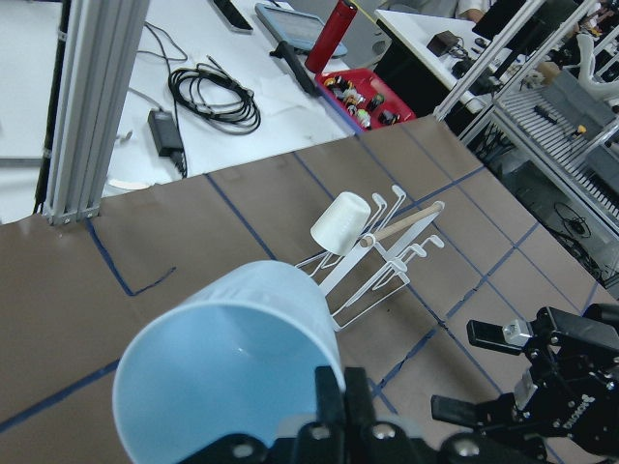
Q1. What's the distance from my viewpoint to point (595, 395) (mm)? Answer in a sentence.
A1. Along the camera's viewing axis, point (595, 395) is 315 mm out.

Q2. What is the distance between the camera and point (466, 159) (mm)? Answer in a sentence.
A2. Judging by eye, point (466, 159) is 1561 mm from the camera.

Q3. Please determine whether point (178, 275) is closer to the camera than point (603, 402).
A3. no

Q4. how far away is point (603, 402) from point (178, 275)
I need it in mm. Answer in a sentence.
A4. The estimated distance from point (603, 402) to point (178, 275) is 554 mm.

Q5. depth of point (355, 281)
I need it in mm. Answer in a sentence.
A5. Seen from the camera, point (355, 281) lies at a depth of 859 mm.

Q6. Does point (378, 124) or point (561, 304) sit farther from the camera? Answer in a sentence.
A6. In terms of distance to the camera, between point (378, 124) and point (561, 304) the larger belongs to point (378, 124).

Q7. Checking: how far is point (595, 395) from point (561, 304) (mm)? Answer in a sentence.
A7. Going straight from point (595, 395) to point (561, 304) covers 957 mm.

